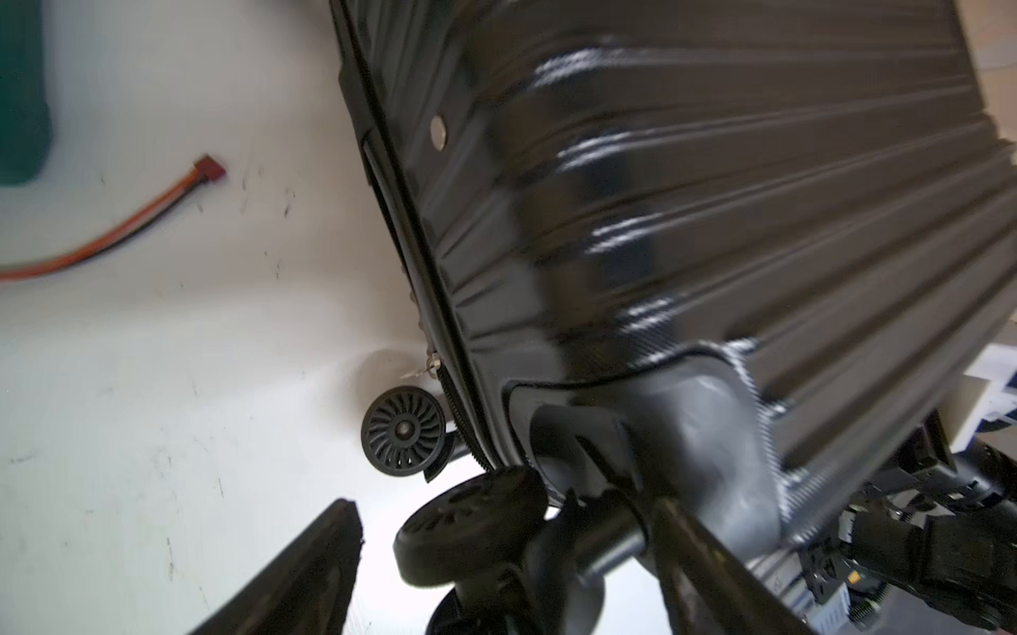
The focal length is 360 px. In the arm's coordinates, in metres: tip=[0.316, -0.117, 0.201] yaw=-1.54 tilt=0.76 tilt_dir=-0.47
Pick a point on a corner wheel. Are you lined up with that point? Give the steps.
Corner wheel: pixel (473, 522)
Where the gripper would land if lowered straight down: (498, 508)
Gap right in the image ~ -0.006 m
Gap up in the image ~ -0.003 m
Image right, in the arm's axes = (cos(yaw), sin(yaw)) = (cos(-1.54), sin(-1.54)) = (0.031, -1.000)
Image up, in the arm's axes = (-sin(yaw), cos(yaw)) = (1.000, 0.031)
Move = gap right * image right + gap up * image up = -0.006 * (0.031, -1.000) + (-0.003) * (1.000, 0.031) = (-0.003, 0.006) m
Goal = tip + move = (0.316, -0.117) + (-0.003, 0.006) = (0.313, -0.111) m
Distance to move = sqrt((-0.003)**2 + 0.006**2) = 0.007 m
Lined up (within 0.02 m)? 0.007 < 0.02, so yes
